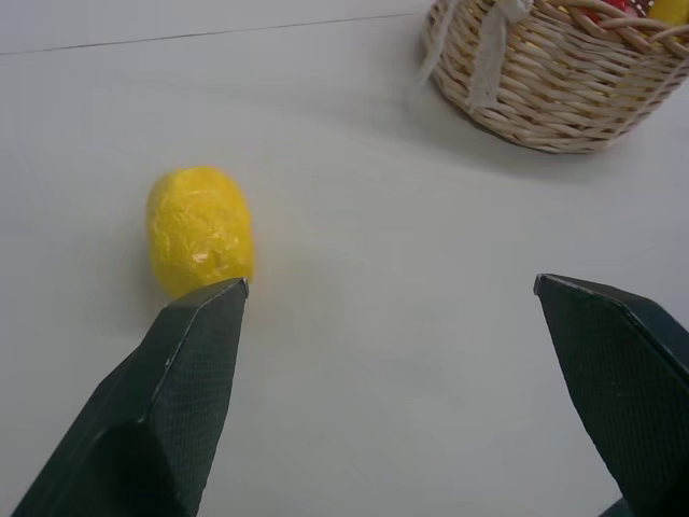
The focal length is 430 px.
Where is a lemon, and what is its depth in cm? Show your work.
Location: (197, 210)
Edges: (148, 238), (249, 221)
Span in the image = √((249 − 148)² + (238 − 221)²) = 102 px
Physical span ≈ 4.3 cm
Depth = focal length × physical span ÷ span in the image = 430 × 4.3 ÷ 102 = 18.1 cm
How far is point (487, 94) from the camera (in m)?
0.314
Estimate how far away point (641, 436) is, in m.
0.067
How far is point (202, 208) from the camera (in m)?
0.182
